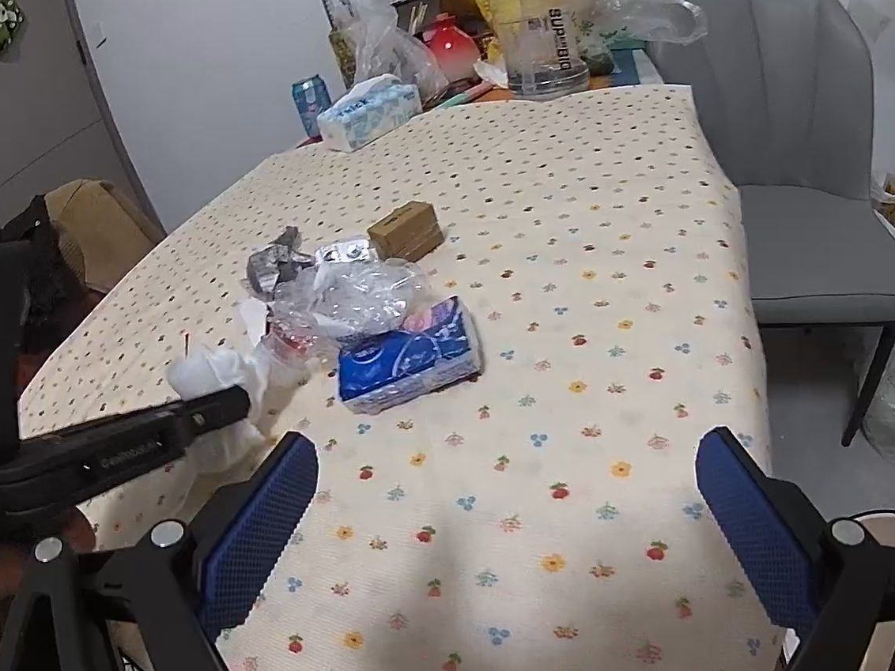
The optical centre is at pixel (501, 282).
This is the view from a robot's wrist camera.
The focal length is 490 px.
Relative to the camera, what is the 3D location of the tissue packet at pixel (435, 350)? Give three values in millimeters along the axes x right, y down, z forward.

(-34, 27, 235)

